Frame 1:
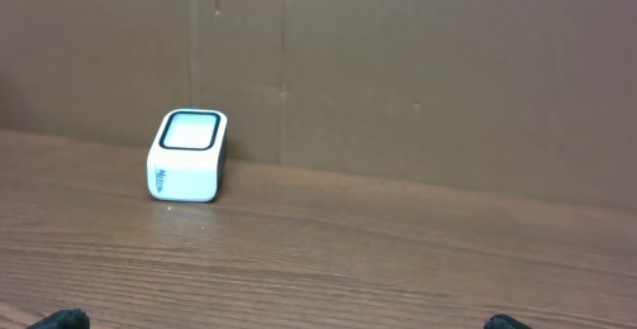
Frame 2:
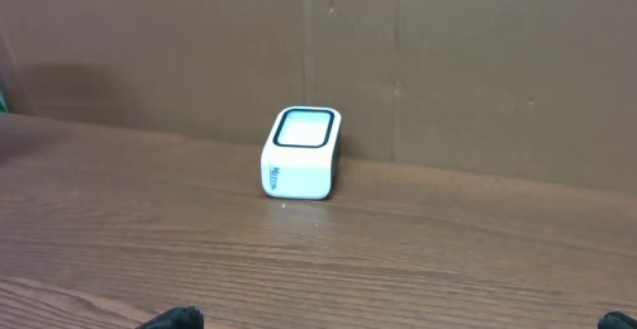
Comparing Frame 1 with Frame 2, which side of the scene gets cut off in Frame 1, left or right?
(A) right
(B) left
B
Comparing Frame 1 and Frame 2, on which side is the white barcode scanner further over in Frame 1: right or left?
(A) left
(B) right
A
